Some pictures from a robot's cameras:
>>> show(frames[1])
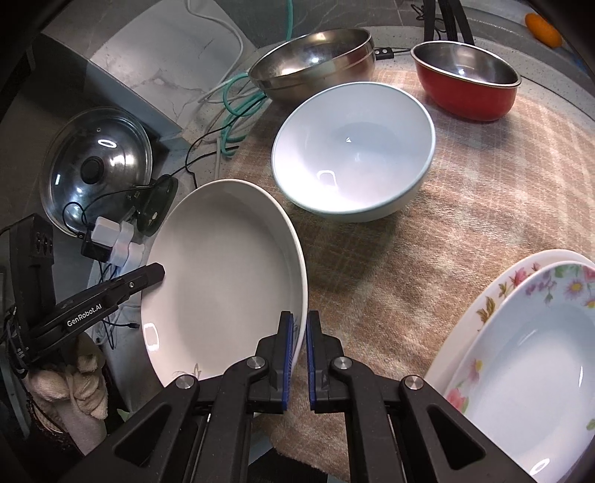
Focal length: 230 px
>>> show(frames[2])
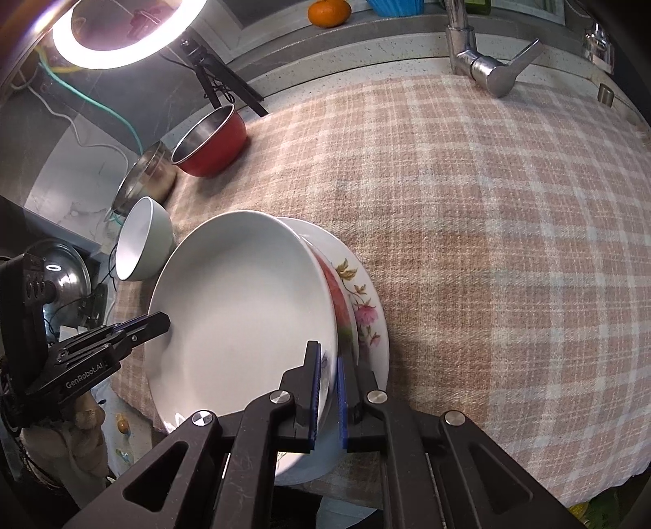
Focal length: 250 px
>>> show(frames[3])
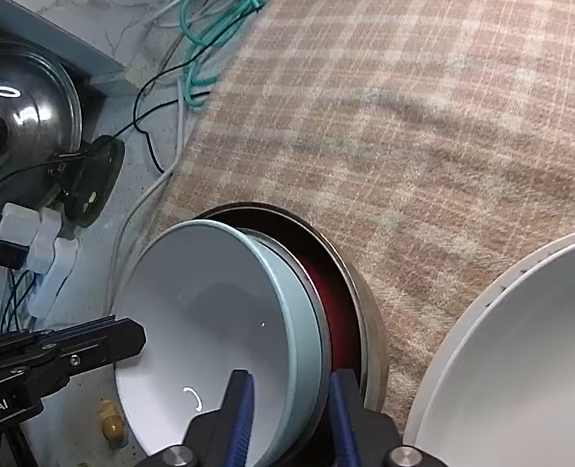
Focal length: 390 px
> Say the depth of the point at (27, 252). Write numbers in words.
forty-five centimetres
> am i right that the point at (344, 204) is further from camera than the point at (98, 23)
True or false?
false
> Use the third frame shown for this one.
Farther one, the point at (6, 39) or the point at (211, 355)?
the point at (6, 39)
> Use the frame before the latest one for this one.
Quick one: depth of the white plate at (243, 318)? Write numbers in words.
seventeen centimetres
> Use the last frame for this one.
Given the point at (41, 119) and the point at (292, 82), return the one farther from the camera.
the point at (41, 119)
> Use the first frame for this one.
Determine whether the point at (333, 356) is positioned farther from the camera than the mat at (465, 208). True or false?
false
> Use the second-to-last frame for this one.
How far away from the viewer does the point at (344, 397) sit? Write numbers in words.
eight centimetres
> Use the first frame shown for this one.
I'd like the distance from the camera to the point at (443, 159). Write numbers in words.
fifteen centimetres
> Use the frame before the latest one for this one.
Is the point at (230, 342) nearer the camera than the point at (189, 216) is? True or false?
true
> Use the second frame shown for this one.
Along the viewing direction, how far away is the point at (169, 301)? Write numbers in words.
nineteen centimetres
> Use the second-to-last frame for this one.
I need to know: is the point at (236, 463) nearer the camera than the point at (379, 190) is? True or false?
true
